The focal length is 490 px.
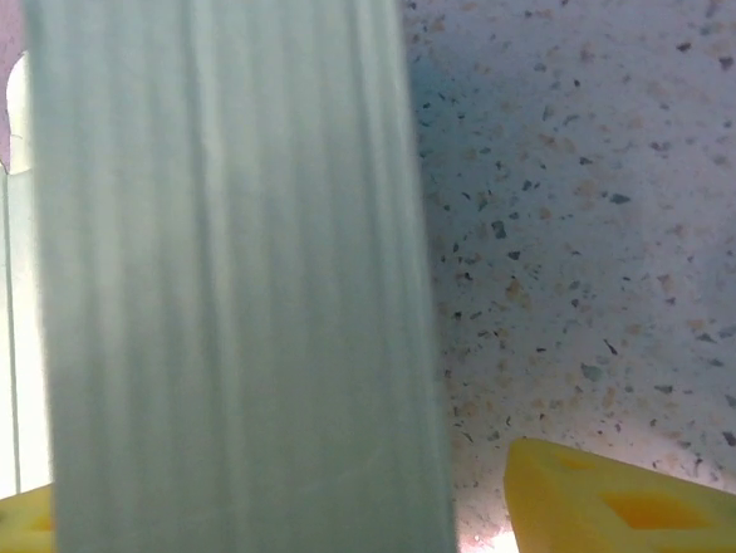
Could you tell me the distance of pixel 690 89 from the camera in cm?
10.1

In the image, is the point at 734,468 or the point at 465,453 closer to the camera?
the point at 734,468

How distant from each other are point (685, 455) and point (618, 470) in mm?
38

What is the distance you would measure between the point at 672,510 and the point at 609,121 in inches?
3.15

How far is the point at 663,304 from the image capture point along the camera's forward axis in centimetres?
10.4

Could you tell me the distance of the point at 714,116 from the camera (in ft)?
0.324

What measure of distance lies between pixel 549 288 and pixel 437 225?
1.37 inches

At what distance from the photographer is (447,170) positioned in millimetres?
135

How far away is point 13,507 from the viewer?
6.5cm

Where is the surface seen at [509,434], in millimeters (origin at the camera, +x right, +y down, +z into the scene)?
(36, 40, 125)

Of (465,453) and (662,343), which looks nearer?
(662,343)

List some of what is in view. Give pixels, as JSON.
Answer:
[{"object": "broad upright card panel", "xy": [229, 288]}]

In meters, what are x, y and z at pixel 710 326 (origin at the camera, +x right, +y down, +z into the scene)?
(0.069, 0.010, 0.099)

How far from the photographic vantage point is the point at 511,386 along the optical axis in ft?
0.407

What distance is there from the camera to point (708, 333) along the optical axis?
0.099m

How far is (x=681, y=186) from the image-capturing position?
0.335 ft

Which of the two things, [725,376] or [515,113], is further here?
[515,113]

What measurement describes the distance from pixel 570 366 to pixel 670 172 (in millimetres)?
47
